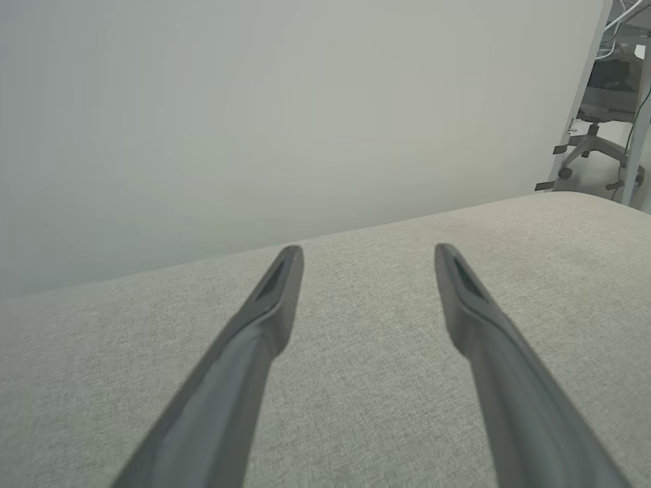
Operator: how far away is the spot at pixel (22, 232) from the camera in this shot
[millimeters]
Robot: It's about 480 millimeters away.
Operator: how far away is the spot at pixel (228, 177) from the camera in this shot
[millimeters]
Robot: It's about 518 millimeters away.
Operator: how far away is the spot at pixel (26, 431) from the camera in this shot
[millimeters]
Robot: It's about 192 millimeters away.
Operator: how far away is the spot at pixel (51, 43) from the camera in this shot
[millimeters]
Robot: It's about 382 millimeters away.
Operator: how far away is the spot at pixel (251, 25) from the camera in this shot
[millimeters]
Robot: It's about 425 millimeters away.
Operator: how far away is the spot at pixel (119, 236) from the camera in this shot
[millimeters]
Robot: It's about 520 millimeters away.
